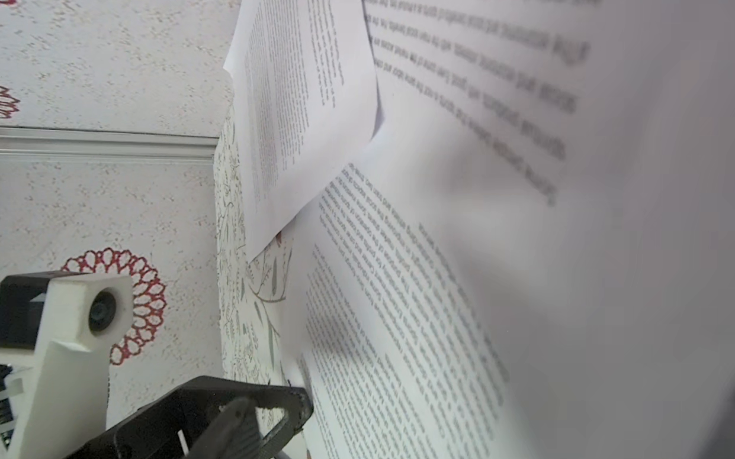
Depth estimate for the spot at (180, 338), please. Give it in m. Answer: 0.671 meters
Measure how far the spot at (93, 251) and the spot at (64, 116) are from each other. Give it in m. Answer: 0.195 meters
The spot at (66, 56) is how far from the camera in m? Answer: 0.429 meters
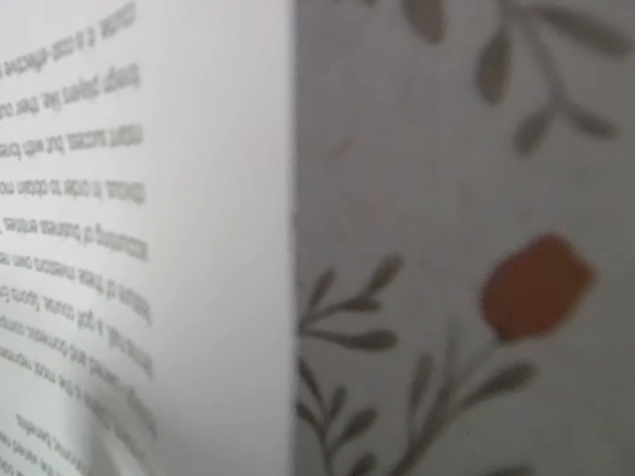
Depth estimate for the spot at (16, 71), please. Give it in m. Answer: 0.086 meters
Measure how far the spot at (586, 36) and the spot at (543, 231) are from each other. Give it in m. Answer: 0.015 meters
The spot at (34, 91) is how far from the camera in m? Answer: 0.084 meters
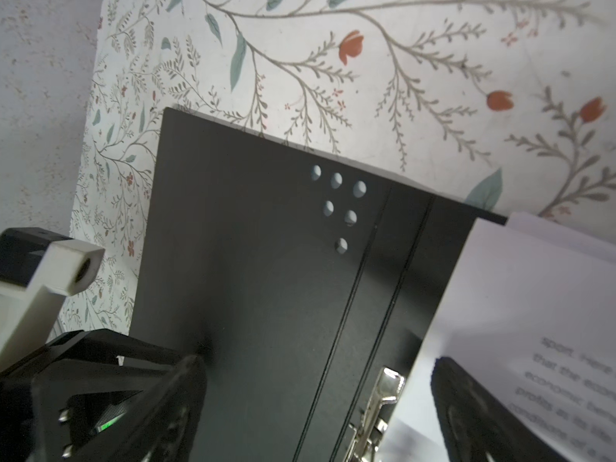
Depth estimate for the spot at (16, 167), please. Give it in m. Answer: 0.437 meters
Measure how far the spot at (283, 412) and the spot at (244, 440) are from each other. Give it in m. Answer: 0.050 meters
The spot at (283, 412) is how far from the camera in m? Answer: 0.165 meters
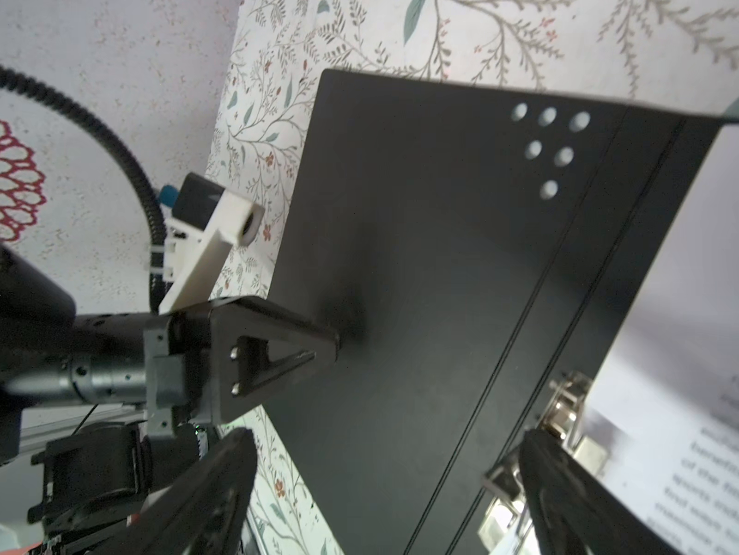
Depth estimate for the spot at (485, 487), please. Give it in m. Answer: 0.161 meters
Measure how far the spot at (209, 484) and the spot at (274, 36) are from each other. Give it in m. Answer: 0.411 meters
The spot at (124, 327) is how far from the camera in m? Answer: 0.206 meters
